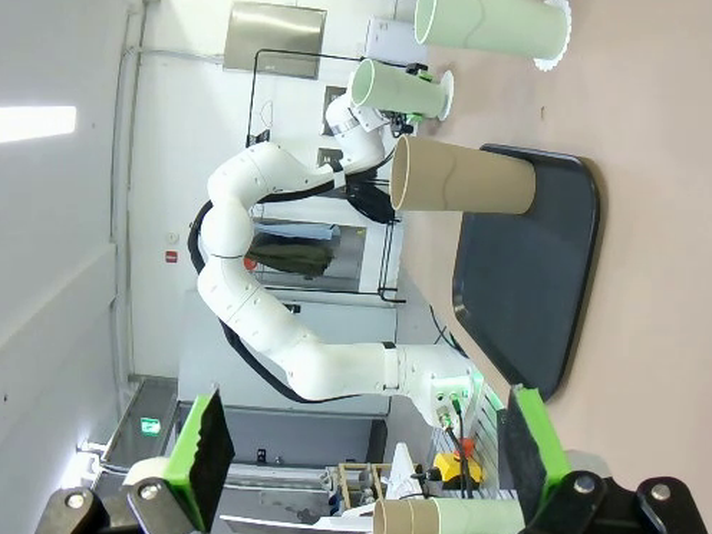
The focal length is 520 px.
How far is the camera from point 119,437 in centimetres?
406.0

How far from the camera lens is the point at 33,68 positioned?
237.0 centimetres

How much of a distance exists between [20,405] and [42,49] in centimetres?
205.6

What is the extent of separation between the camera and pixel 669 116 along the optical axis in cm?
34.8

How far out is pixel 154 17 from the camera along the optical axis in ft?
12.47

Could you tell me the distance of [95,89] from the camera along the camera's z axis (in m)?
3.27

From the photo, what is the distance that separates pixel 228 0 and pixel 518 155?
402.4 cm

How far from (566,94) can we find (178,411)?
4.87 meters

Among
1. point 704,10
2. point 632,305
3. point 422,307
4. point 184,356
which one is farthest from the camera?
point 184,356

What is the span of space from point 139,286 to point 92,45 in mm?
2220

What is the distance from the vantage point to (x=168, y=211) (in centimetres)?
428.2

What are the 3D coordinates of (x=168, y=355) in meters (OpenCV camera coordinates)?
(-1.766, 0.836, 4.649)

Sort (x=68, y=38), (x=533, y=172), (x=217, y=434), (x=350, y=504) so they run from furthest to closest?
1. (x=350, y=504)
2. (x=68, y=38)
3. (x=533, y=172)
4. (x=217, y=434)

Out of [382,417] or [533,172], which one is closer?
[533,172]

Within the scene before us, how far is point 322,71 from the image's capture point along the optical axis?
4.05m

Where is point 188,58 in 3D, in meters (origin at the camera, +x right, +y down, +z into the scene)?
(-1.390, -1.730, 3.929)

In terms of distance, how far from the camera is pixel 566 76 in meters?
0.51

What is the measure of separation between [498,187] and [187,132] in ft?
13.16

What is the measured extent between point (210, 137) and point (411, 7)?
2.00 meters

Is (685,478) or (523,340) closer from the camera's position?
(685,478)

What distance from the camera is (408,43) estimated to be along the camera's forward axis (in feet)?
13.04

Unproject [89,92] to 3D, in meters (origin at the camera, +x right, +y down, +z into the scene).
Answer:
(-1.867, -1.216, 3.173)

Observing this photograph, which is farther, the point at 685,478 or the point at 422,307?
the point at 422,307
